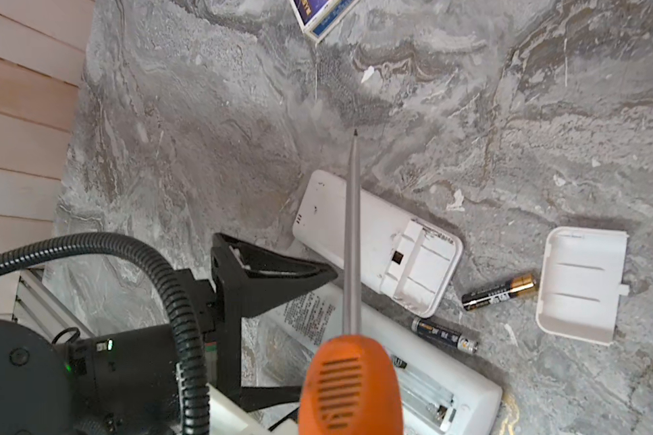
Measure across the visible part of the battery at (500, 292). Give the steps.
Real size ≈ 4.4 cm
Opposite edges: (463, 305), (536, 280)
Size in the image = √((536 - 463)² + (305 - 280)²) = 77 px
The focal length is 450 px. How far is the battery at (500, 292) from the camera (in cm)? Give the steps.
Distance from the camera = focal length × real size / size in the image = 450 × 4.4 / 77 = 25.7 cm
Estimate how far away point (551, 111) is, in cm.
26.0
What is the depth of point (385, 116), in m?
0.326
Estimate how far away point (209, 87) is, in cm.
45.0
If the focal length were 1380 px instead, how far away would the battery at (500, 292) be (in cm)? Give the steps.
Distance from the camera = focal length × real size / size in the image = 1380 × 4.4 / 77 = 78.9 cm
